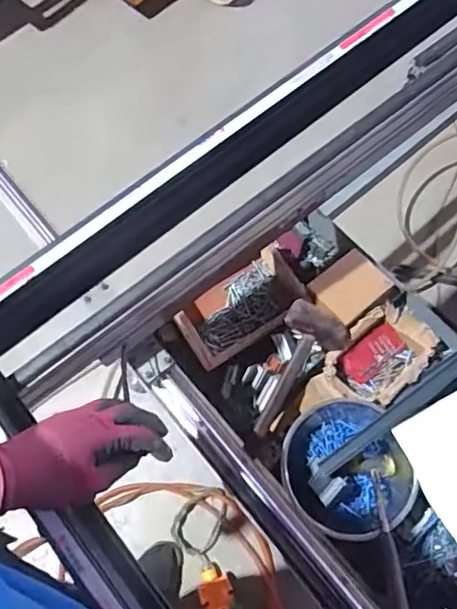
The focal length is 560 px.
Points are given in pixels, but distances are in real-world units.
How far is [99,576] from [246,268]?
0.626 meters

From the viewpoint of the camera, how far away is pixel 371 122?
0.842 metres

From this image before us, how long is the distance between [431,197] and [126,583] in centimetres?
164.0

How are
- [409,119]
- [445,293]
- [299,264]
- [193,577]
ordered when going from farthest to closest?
1. [445,293]
2. [193,577]
3. [299,264]
4. [409,119]

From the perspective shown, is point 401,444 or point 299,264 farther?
point 299,264

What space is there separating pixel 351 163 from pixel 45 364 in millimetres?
534

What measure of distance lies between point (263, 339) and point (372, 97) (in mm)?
455

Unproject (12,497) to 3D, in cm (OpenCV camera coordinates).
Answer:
(-20.1, 18.0, 52.7)

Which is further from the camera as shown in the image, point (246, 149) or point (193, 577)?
point (193, 577)

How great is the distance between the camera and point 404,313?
40.31 inches

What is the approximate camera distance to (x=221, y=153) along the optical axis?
76.7 centimetres

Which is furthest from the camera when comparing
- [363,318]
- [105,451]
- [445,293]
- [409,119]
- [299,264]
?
[445,293]

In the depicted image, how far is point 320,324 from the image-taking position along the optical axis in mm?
957

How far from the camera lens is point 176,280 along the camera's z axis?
30.35 inches

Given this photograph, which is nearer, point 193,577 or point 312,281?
point 312,281

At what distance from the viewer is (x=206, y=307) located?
1021 millimetres

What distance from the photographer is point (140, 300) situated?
75.0 centimetres

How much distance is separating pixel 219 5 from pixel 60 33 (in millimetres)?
672

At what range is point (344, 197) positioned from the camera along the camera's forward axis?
1.329m

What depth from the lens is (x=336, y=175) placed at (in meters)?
0.857

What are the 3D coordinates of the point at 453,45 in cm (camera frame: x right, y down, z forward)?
(35.5, -41.0, 88.2)

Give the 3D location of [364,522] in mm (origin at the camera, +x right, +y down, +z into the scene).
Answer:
(231, 371, 948)

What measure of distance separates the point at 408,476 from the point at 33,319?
2.151 ft
